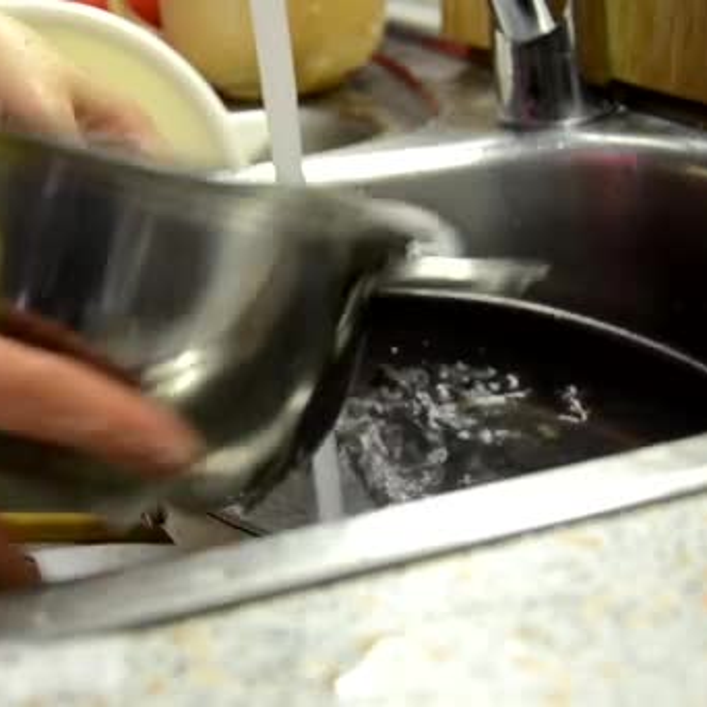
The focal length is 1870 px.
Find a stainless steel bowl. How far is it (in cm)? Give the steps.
Pixel: (178, 304)
Endpoints: (1, 271), (501, 280)
Size in the image = √((501 − 1)² + (280 − 271)²) = 500 px
Physical size ≈ 14.3 cm
Depth = focal length × physical size / size in the image = 1870 × 14.3 / 500 = 53.5 cm
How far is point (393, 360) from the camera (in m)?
0.836
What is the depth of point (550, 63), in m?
0.847
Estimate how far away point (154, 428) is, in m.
0.493
